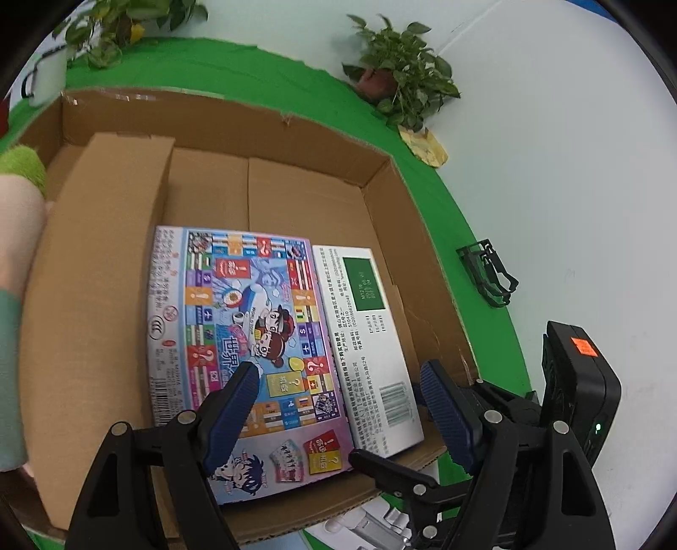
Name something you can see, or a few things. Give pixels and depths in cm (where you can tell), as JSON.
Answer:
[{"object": "black clip", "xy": [486, 270]}, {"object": "shallow cardboard tray", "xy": [211, 105], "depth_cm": 19.7}, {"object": "brown carton", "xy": [97, 275]}, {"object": "plush toy", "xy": [16, 220]}, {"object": "colourful board game box", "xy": [237, 321], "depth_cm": 15.1}, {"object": "white medicine box", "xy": [363, 330], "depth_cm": 19.9}]

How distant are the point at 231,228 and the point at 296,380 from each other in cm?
14.7

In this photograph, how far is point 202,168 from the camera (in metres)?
0.229

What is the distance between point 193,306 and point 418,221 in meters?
0.242

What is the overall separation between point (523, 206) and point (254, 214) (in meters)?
0.609

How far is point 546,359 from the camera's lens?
0.464ft

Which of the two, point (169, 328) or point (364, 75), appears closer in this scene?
point (169, 328)

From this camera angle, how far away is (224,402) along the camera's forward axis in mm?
79

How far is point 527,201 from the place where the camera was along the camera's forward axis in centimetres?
48.1

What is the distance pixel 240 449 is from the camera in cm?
11.9

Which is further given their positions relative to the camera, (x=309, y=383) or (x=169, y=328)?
(x=309, y=383)

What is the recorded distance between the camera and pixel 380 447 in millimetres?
161

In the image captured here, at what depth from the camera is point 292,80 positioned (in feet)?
1.669

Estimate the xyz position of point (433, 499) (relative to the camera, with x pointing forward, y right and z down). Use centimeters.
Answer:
(9.5, 4.9, 10.7)

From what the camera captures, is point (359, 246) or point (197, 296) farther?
point (359, 246)

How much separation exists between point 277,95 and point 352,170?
0.975ft

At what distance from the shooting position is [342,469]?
0.467 ft

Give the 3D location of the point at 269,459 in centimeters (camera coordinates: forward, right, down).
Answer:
(12.4, -3.9, 9.7)
